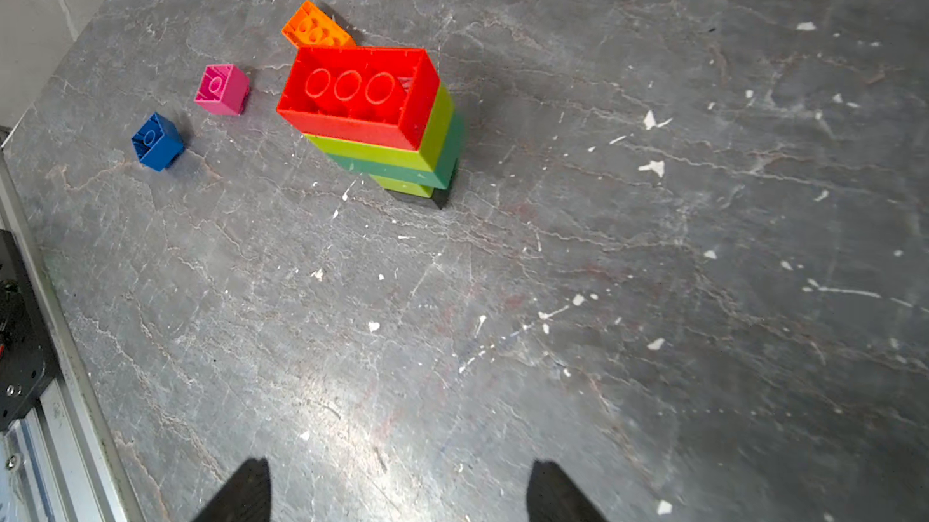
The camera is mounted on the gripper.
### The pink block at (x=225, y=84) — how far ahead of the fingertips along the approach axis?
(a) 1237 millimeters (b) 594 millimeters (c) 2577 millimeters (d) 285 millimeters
(d) 285 millimeters

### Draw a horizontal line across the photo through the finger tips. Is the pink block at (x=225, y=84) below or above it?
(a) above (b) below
(a) above

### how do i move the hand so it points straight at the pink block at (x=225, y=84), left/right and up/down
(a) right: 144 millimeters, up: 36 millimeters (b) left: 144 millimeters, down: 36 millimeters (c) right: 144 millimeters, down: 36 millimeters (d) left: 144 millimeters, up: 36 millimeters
(d) left: 144 millimeters, up: 36 millimeters

